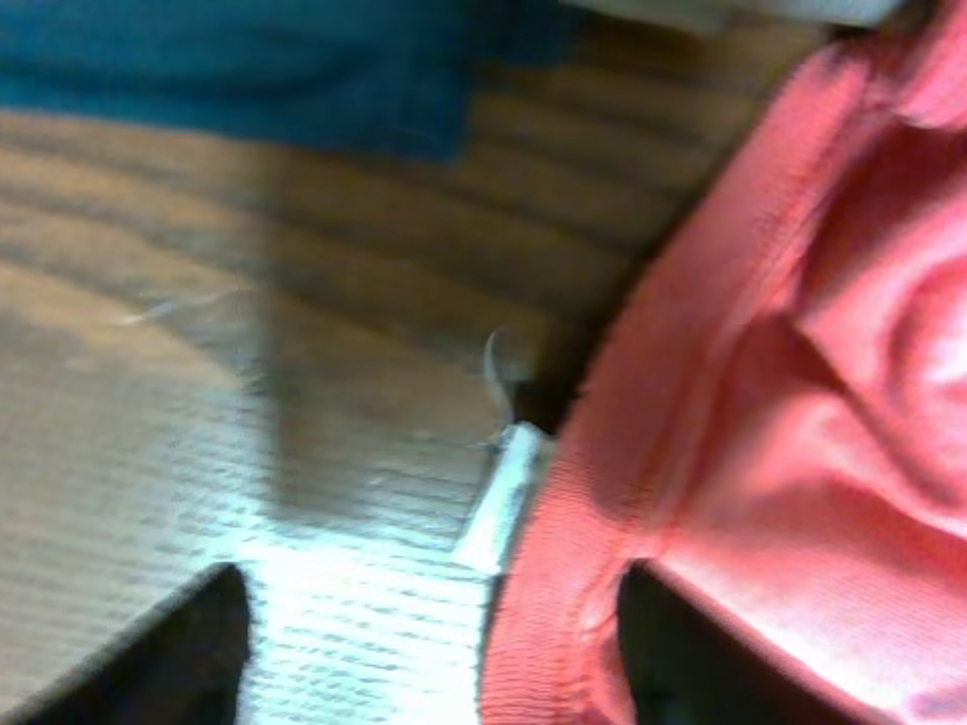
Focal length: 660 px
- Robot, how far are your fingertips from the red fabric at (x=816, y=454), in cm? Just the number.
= 7.9
